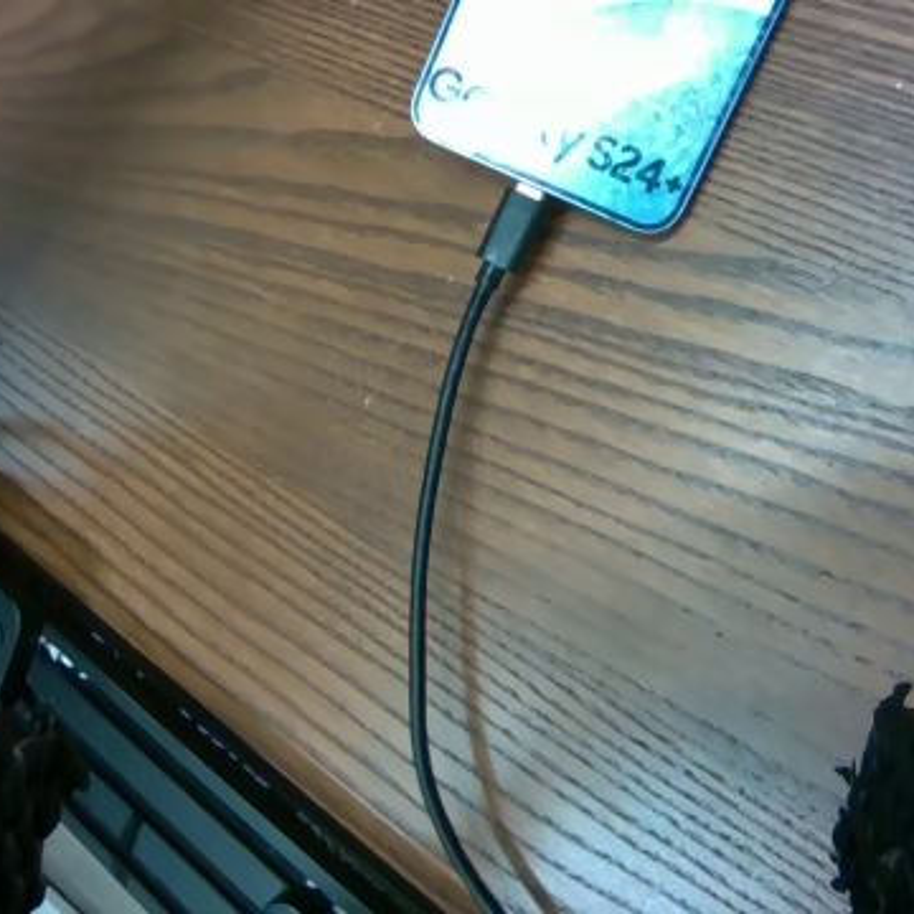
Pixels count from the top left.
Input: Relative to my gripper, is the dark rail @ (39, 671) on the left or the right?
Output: Left, judging by the image.
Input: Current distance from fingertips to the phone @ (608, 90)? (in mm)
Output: 181 millimetres away.
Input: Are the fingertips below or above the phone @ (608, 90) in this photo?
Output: The fingertips appear below the phone @ (608, 90) in the photo.
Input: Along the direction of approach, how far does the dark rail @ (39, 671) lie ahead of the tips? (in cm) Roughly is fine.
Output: The dark rail @ (39, 671) is 16 centimetres ahead.
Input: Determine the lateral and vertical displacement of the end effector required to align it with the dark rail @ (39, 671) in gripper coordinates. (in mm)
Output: Move 152 millimetres to the left and 120 millimetres down.
